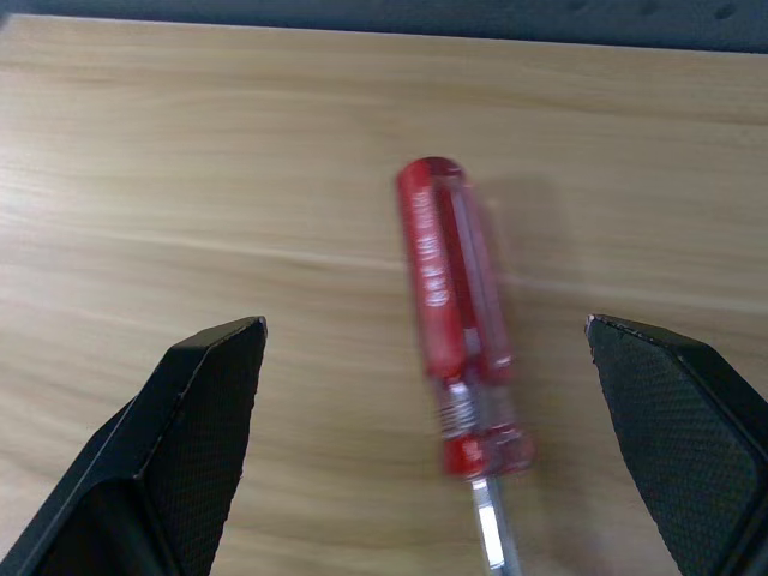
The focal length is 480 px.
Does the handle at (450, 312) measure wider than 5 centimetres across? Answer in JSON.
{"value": false}
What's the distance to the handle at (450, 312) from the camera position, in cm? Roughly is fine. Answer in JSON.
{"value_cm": 13}
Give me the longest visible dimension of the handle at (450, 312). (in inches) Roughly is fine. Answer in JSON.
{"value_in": 4}
